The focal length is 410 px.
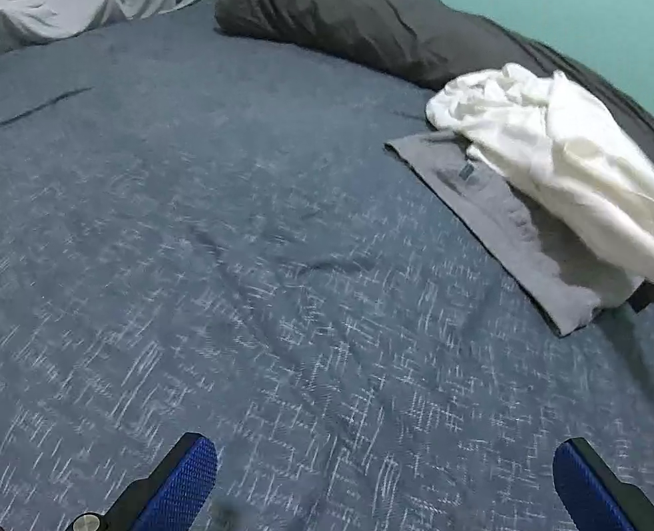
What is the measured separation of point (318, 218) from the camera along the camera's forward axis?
34.0 centimetres

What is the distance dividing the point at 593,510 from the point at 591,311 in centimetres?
32.6

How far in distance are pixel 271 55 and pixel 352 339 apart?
0.64 m

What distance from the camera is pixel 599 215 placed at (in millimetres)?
318

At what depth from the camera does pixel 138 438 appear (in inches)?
6.77

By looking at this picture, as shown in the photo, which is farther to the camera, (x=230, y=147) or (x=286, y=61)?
(x=286, y=61)

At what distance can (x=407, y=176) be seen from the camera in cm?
44.0

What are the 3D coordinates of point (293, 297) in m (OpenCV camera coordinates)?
(-0.022, 0.021, 0.266)

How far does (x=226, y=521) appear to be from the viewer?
0.15 metres

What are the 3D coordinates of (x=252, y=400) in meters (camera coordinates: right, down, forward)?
(-0.040, 0.070, 0.204)

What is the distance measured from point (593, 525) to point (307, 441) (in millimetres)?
150

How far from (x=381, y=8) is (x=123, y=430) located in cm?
81.3

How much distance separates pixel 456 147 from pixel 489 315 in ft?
0.93

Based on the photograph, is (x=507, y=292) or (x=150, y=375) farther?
(x=507, y=292)

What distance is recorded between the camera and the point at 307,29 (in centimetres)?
73.4

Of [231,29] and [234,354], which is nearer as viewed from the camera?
[234,354]

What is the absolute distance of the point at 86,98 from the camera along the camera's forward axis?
43.0 centimetres

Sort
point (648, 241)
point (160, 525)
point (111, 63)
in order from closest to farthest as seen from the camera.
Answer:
point (160, 525) → point (648, 241) → point (111, 63)

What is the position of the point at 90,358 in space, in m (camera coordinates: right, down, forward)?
(-0.132, 0.047, 0.195)

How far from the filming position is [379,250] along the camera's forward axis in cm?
32.7

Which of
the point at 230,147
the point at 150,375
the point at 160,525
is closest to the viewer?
the point at 160,525

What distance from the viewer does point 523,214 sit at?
1.333 feet

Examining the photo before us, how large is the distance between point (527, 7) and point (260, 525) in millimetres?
1152
